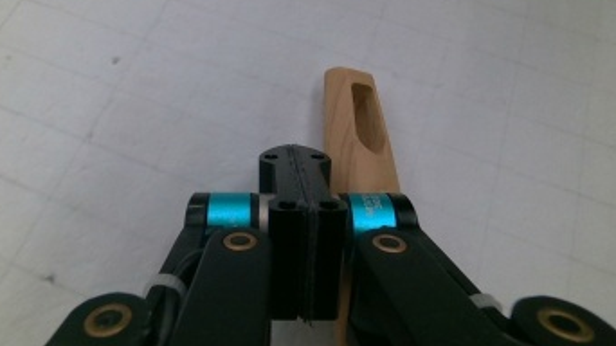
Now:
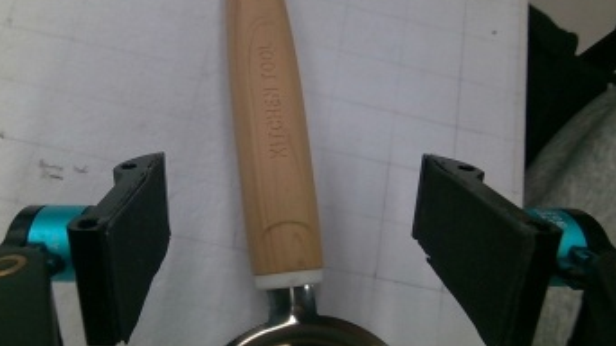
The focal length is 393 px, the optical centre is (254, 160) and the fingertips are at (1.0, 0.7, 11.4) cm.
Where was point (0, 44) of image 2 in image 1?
[75, 162]
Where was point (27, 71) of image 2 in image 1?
[97, 200]
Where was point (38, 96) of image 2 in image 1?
[103, 235]
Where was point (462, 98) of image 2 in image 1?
out of view
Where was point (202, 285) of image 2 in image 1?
out of view
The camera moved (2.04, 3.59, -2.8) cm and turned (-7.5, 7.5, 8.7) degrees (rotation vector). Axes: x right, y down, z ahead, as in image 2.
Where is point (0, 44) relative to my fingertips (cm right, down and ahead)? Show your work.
Match in image 1: (75, 162)
Lens distortion: small
With the camera's turn undone = (75, 162) rotated by (7.5, -7.5, -8.7) degrees = (6, 142)
Disparity in y = 142 - 44 = 98 px
Pixels from centre = 142 - 160 = -18 px
Depth = (focal length * move down - pixels from centre * move ahead) / disparity = (393 * 3.59 - (-18) * (-2.8)) / 98 = (1410.87 - 50.4) / 98 = 1360.47 / 98 = 13.9 cm
Right of the camera ≈ -9.1 cm
Down from the camera ≈ -4.2 cm
From the fingertips = (right, down, depth) - fingertips = (-9.1, -4.2, 13.9) - (1.0, 0.7, 11.4) = (-10.1, -4.9, 2.5) cm
Between the fingers? no
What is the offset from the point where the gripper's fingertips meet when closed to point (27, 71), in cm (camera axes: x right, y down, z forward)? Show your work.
Match in image 1: (97, 200)
Lens distortion: small
With the camera's turn undone = (97, 200) rotated by (7.5, -7.5, -8.7) degrees = (40, 178)
Disparity in y = 178 - 71 = 107 px
Pixels from centre = 178 - 160 = 18 px
Depth = (focal length * move down - pixels from centre * move ahead) / disparity = (393 * 3.59 - 18 * (-2.8)) / 107 = (1410.87 - (-50.4)) / 107 = 1461.27 / 107 = 13.7 cm
Right of the camera = (x - centre x) * depth / focal length = (27 - 254) * 13.7 / 393 = -7.9 cm
Down from the camera = (y - centre y) * depth / focal length = (71 - 160) * 13.7 / 393 = -3.1 cm
From the fingertips = (right, down, depth) - fingertips = (-7.9, -3.1, 13.7) - (1.0, 0.7, 11.4) = (-8.9, -3.8, 2.3) cm
Between the fingers? no
